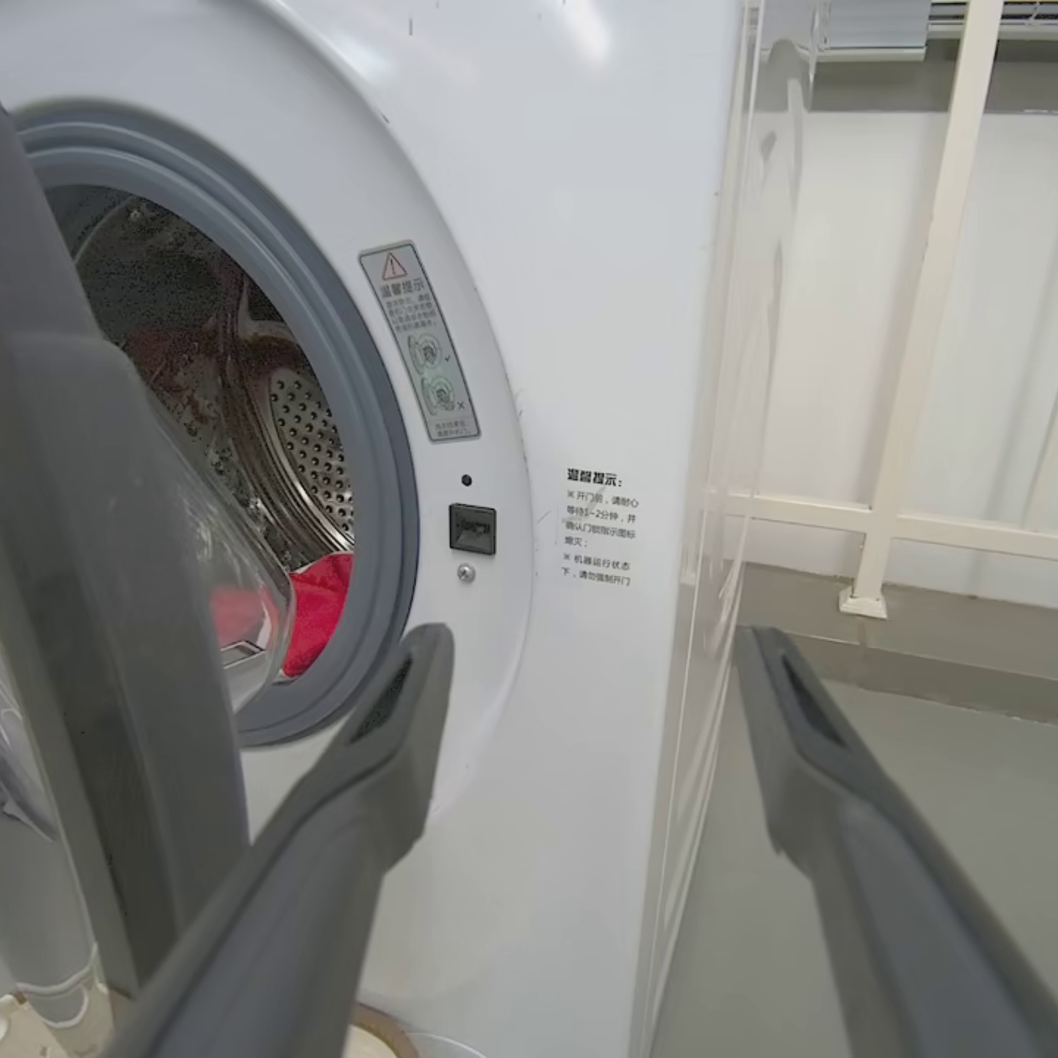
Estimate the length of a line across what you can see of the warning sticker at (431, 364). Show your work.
Real size: about 8.1 cm
Opposite edges: (385, 248), (460, 438)
Apparent size = sqrt((460 - 385)^2 + (438 - 248)^2) = 204 px
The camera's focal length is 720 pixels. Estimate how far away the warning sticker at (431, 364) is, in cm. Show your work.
Distance from the camera = focal length * real size / apparent size = 720 * 8.1 / 204 = 28.6 cm
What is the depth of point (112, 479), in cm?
15.2
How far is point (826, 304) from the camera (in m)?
1.14
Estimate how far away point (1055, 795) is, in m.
0.88
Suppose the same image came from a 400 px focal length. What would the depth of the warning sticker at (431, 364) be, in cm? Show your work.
Distance from the camera = focal length * real size / apparent size = 400 * 8.1 / 204 = 15.9 cm
